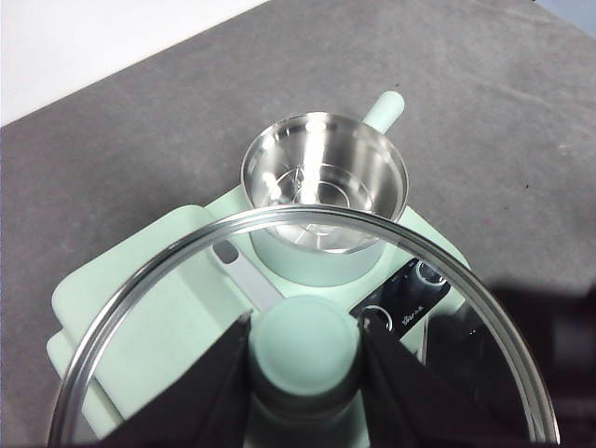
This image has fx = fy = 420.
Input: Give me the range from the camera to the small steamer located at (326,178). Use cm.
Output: 43.7 centimeters
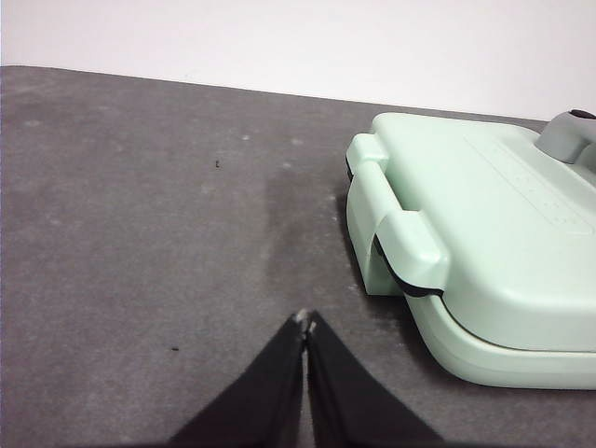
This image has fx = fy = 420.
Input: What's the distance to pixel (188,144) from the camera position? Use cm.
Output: 48.1 centimeters
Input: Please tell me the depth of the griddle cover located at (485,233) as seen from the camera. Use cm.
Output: 23.4 centimeters
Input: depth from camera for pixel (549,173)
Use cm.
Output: 31.1 centimeters
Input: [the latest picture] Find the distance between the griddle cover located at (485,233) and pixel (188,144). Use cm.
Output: 35.2 centimeters
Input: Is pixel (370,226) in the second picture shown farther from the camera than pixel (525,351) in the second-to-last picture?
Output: Yes
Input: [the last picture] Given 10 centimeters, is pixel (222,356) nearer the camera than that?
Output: No
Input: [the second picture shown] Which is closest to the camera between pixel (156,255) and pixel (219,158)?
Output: Pixel (156,255)
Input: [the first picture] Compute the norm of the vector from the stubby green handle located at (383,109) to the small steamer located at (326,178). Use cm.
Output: 10.9 centimeters
